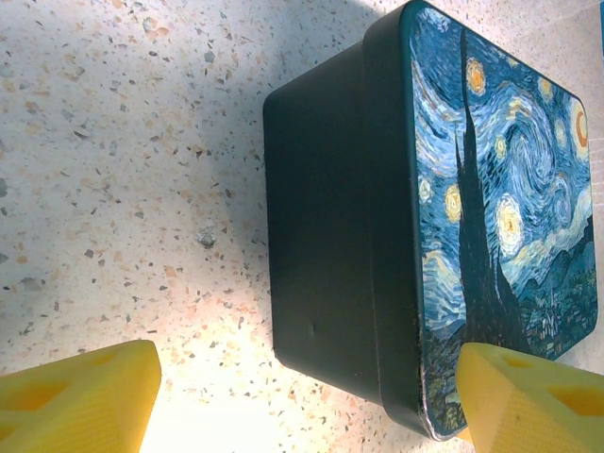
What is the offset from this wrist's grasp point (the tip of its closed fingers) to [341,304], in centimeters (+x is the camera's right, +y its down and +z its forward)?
(1.2, -0.8, 3.0)

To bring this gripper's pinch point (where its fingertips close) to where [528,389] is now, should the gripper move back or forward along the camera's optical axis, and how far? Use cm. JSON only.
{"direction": "back", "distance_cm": 2.7}

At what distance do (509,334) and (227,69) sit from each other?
0.486 feet

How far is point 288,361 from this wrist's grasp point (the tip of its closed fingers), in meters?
0.061

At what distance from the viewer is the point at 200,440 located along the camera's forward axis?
13.5 centimetres

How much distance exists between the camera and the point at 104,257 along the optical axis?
4.64 inches

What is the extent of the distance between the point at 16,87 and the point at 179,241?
0.066m

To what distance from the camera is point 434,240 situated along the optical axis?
0.104 meters

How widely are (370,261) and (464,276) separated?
30mm

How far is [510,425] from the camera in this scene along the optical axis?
7.0cm

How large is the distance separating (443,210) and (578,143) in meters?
0.142

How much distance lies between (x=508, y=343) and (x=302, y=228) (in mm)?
85

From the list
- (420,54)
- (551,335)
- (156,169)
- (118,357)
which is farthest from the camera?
(551,335)

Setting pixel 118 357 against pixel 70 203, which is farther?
pixel 70 203

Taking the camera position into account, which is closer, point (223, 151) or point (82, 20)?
point (82, 20)

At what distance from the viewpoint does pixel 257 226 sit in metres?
0.155

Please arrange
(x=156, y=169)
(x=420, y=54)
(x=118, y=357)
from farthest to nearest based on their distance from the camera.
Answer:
(x=156, y=169), (x=420, y=54), (x=118, y=357)

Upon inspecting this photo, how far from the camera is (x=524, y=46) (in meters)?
0.357

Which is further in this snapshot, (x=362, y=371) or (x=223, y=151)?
(x=223, y=151)

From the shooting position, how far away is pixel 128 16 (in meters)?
0.126

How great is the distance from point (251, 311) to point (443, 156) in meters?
0.094

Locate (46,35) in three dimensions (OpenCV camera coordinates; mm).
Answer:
(-78, -58, 111)

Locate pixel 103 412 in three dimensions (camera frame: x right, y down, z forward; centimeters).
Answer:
(-3.8, 3.6, 7.0)

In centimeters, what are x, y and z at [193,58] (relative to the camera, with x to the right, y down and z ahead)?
(-4.2, -6.5, 14.1)

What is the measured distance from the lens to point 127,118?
0.125m

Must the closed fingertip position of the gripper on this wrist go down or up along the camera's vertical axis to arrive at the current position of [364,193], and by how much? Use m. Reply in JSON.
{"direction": "up", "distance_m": 0.044}

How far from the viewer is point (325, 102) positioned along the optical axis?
0.127 metres
